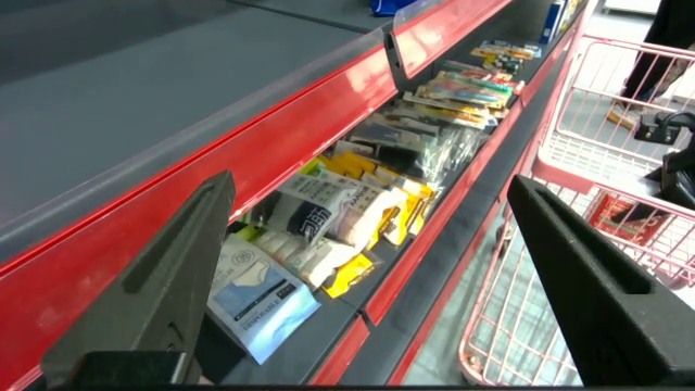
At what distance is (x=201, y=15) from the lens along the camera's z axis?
0.334 metres

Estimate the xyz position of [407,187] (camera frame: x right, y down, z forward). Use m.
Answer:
(0.120, -0.029, 0.699)

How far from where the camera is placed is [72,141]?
17.1 cm

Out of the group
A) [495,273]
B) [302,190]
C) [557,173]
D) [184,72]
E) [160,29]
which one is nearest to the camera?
[184,72]

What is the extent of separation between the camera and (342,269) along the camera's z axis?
613 millimetres

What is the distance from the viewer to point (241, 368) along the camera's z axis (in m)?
0.504

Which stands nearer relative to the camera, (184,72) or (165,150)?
(165,150)

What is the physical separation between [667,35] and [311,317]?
79.78 inches

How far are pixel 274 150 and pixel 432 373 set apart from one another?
962mm

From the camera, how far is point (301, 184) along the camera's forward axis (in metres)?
0.670

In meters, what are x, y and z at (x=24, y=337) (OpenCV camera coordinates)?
(-0.121, 0.051, 0.134)

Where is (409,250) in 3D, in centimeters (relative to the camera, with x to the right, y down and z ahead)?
(11.8, 9.0, 66.4)

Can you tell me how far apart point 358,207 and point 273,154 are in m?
0.442

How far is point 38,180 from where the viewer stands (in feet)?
0.492

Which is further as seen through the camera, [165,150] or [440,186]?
[440,186]

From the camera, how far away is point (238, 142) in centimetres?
18.7

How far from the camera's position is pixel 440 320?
1.075 metres

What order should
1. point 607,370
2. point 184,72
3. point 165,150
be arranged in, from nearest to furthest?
point 607,370
point 165,150
point 184,72

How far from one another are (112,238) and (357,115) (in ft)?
0.551

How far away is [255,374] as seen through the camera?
50.0cm

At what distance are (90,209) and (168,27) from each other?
0.229 metres

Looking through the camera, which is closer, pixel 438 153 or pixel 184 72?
pixel 184 72

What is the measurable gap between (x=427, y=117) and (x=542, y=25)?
899mm
